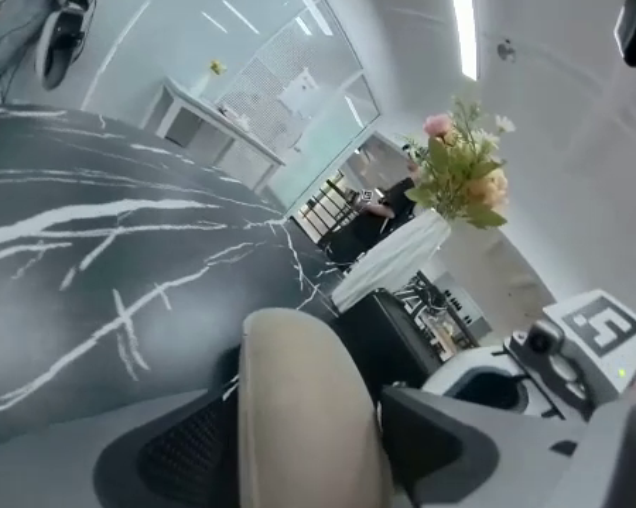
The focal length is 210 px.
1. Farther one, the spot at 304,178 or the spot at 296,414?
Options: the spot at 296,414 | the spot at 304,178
the spot at 304,178
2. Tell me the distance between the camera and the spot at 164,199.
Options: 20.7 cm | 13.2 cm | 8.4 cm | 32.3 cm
20.7 cm
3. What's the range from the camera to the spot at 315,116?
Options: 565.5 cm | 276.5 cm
276.5 cm
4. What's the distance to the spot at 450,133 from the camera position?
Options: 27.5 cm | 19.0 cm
27.5 cm
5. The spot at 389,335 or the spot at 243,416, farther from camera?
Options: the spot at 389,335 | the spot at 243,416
the spot at 389,335
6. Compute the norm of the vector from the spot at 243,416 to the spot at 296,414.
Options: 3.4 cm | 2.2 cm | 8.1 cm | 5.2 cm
2.2 cm
